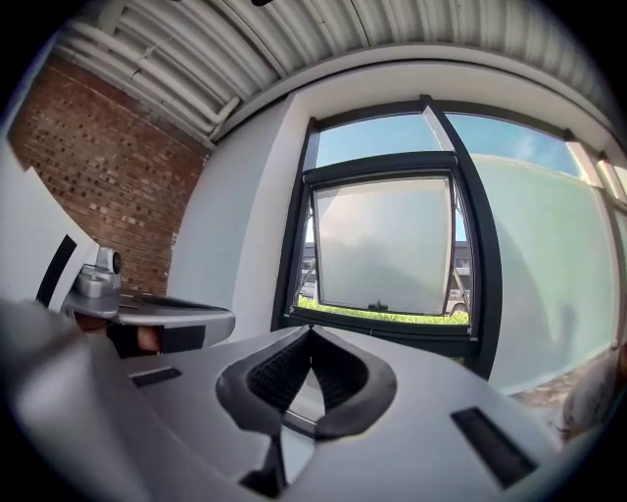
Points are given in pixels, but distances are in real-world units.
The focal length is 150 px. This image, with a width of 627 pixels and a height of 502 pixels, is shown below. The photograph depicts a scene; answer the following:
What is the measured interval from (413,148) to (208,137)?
1.78m

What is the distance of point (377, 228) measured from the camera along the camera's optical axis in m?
0.80

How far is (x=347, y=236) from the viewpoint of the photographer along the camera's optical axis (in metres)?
0.89

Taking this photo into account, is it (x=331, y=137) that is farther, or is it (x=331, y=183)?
(x=331, y=137)

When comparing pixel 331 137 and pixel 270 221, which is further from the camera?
pixel 331 137

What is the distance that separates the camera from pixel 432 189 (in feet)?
2.07

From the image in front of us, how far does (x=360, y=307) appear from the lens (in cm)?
91.0

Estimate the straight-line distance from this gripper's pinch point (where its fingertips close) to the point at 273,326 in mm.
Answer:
673

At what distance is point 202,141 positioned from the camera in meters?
1.11

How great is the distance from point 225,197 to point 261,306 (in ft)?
2.00

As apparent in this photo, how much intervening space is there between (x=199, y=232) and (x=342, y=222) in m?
0.90

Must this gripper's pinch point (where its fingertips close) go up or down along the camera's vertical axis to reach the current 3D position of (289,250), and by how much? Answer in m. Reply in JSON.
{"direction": "up", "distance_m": 0.066}

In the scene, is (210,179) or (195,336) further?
(210,179)

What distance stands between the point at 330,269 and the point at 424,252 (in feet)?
1.89

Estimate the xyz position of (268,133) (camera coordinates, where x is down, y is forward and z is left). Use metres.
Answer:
(-0.709, 0.721, 0.264)

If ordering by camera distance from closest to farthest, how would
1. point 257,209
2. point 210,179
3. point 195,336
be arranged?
point 195,336
point 257,209
point 210,179

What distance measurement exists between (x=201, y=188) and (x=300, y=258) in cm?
109.2

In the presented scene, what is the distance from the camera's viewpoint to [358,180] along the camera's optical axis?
0.75m

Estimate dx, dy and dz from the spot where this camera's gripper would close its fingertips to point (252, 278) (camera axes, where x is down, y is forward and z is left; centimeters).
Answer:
(5.3, 47.1, 24.4)

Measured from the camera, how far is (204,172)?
3.800 feet

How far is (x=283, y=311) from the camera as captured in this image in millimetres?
697

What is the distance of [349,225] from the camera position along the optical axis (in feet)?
2.86

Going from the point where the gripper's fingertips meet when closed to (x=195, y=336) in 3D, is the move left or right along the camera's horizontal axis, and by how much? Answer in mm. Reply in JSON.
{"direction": "left", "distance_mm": 77}

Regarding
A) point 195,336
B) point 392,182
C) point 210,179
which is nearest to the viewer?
point 195,336

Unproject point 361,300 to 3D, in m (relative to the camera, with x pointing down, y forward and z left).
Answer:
(0.305, 0.901, -0.312)

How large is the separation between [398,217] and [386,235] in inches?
4.85

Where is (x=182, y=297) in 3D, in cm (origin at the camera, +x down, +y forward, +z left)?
(28.2, 73.6, 82.6)
